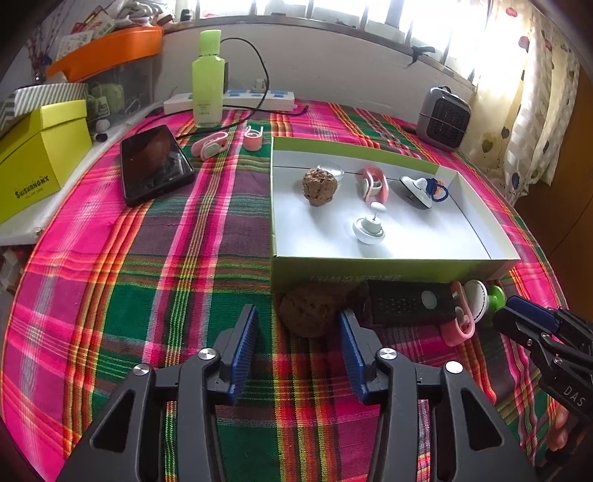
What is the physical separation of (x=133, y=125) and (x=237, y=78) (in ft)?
0.946

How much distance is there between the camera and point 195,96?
0.244 meters

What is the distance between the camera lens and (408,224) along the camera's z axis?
0.196 m

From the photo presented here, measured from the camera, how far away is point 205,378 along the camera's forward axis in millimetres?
66

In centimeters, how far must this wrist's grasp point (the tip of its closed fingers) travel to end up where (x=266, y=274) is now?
3.1

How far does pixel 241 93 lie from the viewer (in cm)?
34.9

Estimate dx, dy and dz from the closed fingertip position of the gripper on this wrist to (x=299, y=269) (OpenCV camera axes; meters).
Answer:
(0.002, -0.026, -0.015)

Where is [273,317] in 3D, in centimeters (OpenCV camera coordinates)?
(-1.3, 3.8, 12.8)

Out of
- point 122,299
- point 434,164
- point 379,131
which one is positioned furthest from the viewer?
point 379,131

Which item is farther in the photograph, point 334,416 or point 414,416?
point 334,416

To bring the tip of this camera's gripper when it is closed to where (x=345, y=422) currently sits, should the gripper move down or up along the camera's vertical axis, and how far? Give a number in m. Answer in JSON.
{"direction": "down", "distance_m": 0.055}

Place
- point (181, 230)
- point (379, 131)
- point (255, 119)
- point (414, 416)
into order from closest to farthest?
point (414, 416)
point (181, 230)
point (255, 119)
point (379, 131)

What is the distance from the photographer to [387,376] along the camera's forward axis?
70 millimetres

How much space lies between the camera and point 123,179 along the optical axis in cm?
17.6

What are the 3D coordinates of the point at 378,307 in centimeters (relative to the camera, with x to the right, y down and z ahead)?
(4.5, 3.0, 11.6)

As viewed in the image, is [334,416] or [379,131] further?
[379,131]

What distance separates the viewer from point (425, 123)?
36.0 centimetres

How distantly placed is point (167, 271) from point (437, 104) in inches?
20.25

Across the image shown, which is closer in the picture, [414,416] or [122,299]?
[414,416]

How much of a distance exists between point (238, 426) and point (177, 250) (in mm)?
120

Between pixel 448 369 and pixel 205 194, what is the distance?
20.7 centimetres

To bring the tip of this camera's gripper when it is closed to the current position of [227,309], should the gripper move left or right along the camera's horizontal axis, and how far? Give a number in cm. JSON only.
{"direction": "left", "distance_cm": 4.0}

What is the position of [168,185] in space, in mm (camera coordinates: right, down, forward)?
(-118, -61, 180)

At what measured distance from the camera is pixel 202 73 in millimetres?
219

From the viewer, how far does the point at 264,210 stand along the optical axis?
0.182 m

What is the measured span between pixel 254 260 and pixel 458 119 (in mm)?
498

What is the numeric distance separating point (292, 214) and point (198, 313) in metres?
0.103
